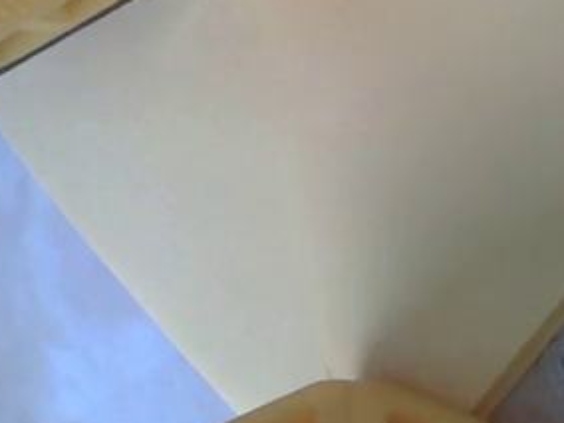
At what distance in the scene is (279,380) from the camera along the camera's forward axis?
0.344 ft

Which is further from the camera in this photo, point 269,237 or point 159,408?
point 159,408

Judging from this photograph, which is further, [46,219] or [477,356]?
[46,219]

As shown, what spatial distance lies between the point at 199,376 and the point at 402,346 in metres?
0.04

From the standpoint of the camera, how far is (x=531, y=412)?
0.267ft

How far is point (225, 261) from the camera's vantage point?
107mm

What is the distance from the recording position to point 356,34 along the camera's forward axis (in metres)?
0.08

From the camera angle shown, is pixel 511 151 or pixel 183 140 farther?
pixel 183 140

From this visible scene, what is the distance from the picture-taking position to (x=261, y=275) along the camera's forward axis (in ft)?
0.34

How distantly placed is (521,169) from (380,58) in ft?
0.06

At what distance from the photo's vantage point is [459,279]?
0.271 ft

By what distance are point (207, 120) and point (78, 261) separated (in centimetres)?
4.2

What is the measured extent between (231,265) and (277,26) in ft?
0.11

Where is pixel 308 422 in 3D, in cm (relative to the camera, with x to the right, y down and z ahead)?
(0.3, 2.1, 8.3)

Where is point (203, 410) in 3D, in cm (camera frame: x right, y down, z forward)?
(-1.1, 2.8, 11.8)

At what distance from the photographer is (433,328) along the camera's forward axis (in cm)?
8.6

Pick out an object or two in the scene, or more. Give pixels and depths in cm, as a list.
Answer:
- sheet (451, 82): 7.8 cm

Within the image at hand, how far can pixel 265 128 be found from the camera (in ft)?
0.32
